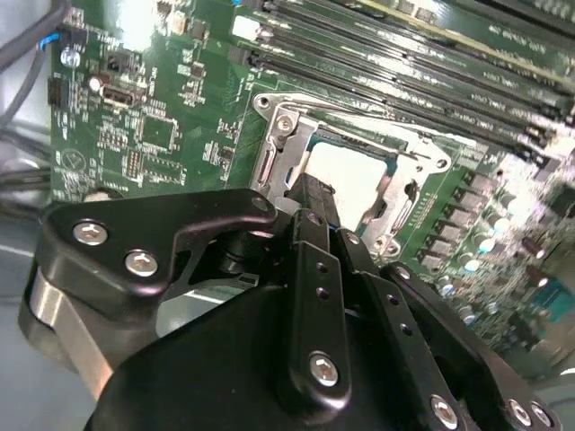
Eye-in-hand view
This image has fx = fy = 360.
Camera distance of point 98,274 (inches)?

From the lens, point 98,274 is about 2.5in away.

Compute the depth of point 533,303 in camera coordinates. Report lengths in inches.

In camera coordinates, point 533,303 has a depth of 9.0in.

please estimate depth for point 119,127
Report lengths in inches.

The camera is separated from point 119,127 by 6.9in.

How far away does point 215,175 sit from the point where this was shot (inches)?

From where the picture was taken, point 215,175 is about 7.4in away.

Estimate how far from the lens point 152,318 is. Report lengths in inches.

The camera depth at point 152,318 is 2.8in.

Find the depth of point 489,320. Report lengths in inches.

In this image, the depth of point 489,320 is roughly 9.3in.

